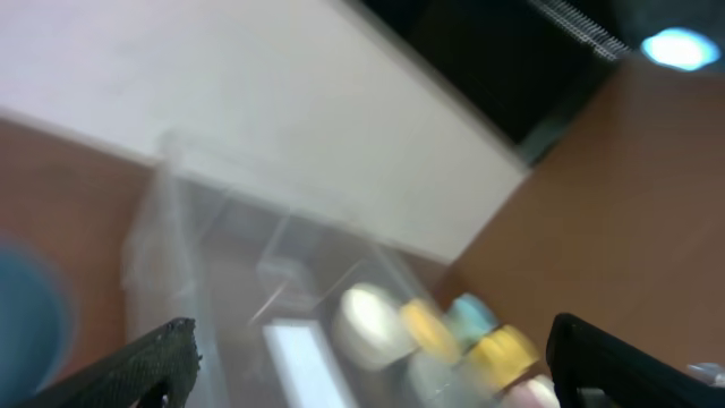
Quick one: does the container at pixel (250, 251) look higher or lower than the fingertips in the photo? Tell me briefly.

The container at pixel (250, 251) is higher in the photo.

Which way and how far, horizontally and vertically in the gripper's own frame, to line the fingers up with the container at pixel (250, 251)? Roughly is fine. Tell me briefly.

Move 15 cm left and 20 cm down.

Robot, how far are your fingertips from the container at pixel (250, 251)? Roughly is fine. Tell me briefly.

Something like 43 cm.

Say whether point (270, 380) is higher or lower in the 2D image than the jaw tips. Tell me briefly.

Point (270, 380) is lower in the 2D image.

